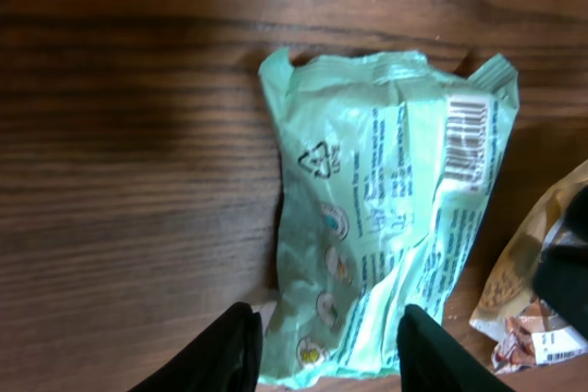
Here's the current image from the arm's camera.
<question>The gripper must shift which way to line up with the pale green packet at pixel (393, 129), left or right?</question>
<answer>right</answer>
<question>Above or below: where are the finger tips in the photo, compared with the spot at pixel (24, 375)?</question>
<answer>Above</answer>
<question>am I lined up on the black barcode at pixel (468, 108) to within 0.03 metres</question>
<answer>No</answer>
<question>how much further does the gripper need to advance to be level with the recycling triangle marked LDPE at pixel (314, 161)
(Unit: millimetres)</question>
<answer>15</answer>
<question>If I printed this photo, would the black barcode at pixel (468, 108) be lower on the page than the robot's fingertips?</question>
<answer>No</answer>
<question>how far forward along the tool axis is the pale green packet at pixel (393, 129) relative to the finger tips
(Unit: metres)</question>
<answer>0.021</answer>
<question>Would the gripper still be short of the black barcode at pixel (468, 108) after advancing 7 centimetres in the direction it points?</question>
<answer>No</answer>
